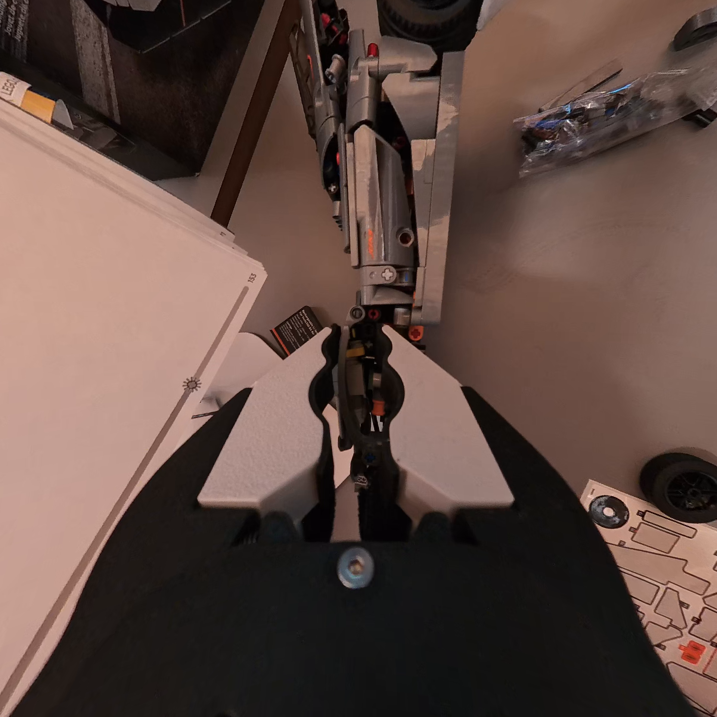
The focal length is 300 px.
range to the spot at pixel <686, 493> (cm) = 19
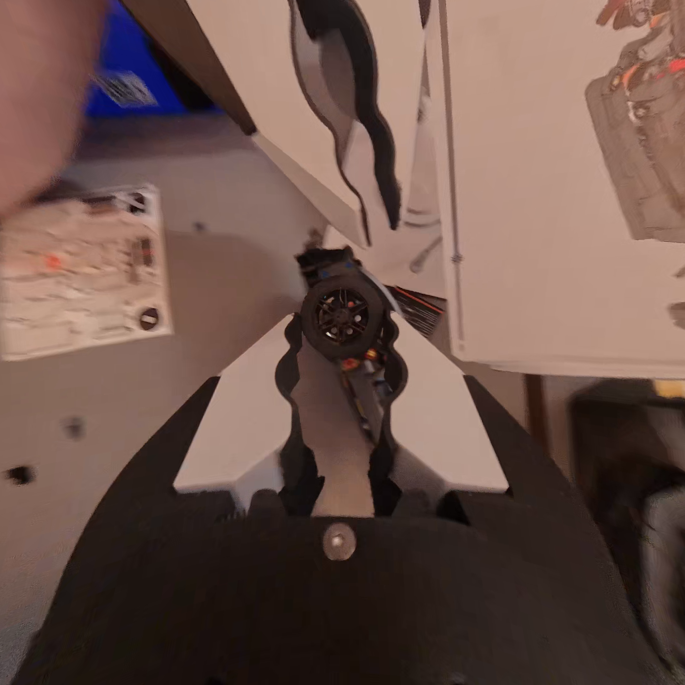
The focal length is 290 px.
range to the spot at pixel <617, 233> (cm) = 12
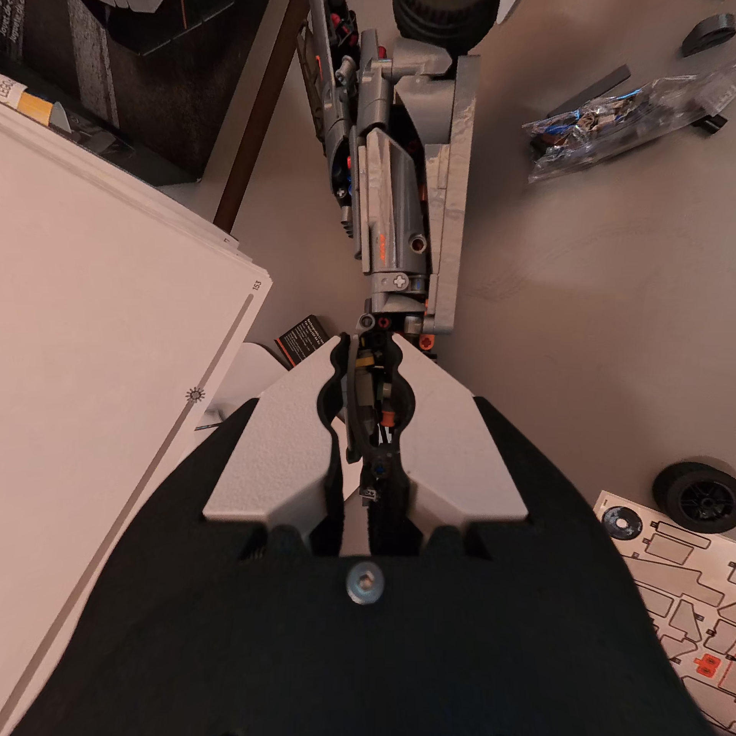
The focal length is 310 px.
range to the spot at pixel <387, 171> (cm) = 12
